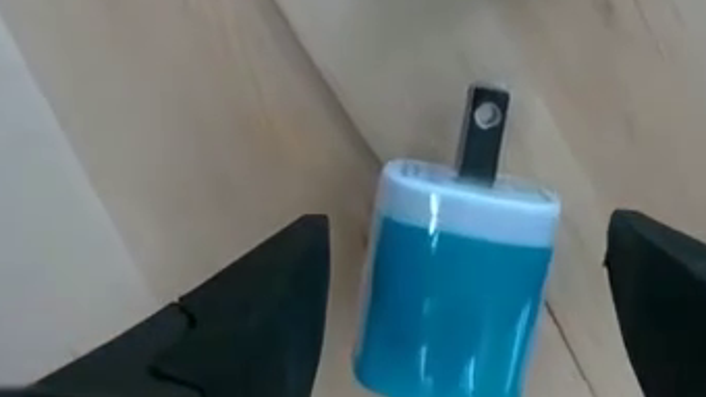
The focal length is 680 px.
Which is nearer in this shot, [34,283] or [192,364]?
[192,364]

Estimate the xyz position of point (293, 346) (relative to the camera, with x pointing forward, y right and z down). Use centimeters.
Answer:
(8.9, -0.7, 1.8)

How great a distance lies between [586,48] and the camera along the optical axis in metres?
0.124

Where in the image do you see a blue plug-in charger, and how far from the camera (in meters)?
[453, 283], 0.105 meters

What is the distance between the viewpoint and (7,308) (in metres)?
0.154

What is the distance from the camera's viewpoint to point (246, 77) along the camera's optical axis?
0.137 metres

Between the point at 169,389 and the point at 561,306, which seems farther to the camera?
the point at 561,306

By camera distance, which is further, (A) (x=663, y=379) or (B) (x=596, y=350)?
(B) (x=596, y=350)

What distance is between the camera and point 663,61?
0.398 feet

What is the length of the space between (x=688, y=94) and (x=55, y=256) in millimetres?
133

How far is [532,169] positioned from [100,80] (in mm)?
89

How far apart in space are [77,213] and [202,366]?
0.095m

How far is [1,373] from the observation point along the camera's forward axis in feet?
0.515

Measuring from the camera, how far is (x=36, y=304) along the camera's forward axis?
153 mm

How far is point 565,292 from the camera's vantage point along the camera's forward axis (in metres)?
0.132

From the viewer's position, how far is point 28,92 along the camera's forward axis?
0.479 ft

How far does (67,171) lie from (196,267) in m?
0.034

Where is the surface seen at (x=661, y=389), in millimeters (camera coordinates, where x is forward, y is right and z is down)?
(89, 41, 25)
